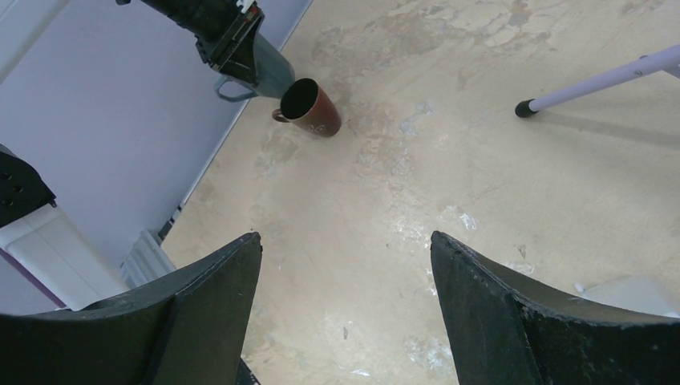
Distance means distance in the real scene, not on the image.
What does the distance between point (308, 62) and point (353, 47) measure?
9.4 cm

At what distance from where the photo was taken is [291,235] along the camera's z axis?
540 millimetres

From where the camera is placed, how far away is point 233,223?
613 mm

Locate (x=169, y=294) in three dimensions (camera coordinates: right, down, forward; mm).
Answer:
(-40, 22, 78)

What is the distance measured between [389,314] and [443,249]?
1.070 ft

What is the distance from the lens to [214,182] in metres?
0.671

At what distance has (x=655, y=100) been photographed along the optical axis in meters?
0.357

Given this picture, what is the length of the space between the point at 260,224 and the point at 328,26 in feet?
1.254

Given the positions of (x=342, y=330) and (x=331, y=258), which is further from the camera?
(x=331, y=258)

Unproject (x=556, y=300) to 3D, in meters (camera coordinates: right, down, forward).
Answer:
(0.046, 0.023, 0.076)

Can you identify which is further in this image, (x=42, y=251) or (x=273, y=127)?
(x=273, y=127)

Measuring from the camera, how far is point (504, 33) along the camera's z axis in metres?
0.463

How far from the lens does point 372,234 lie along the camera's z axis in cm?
47.3

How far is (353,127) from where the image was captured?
0.543 m

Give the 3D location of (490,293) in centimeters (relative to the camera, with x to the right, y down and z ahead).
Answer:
(3.7, 2.5, 9.0)

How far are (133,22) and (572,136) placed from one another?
2.138 ft

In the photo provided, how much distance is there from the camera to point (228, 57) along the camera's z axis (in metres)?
0.457

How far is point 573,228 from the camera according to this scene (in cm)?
36.0

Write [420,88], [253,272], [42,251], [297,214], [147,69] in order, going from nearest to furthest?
[253,272]
[42,251]
[420,88]
[297,214]
[147,69]

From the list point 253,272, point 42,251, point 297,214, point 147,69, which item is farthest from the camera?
point 147,69

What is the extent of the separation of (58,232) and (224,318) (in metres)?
0.360

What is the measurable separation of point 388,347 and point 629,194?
1.004 ft

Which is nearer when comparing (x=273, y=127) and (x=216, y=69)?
(x=216, y=69)
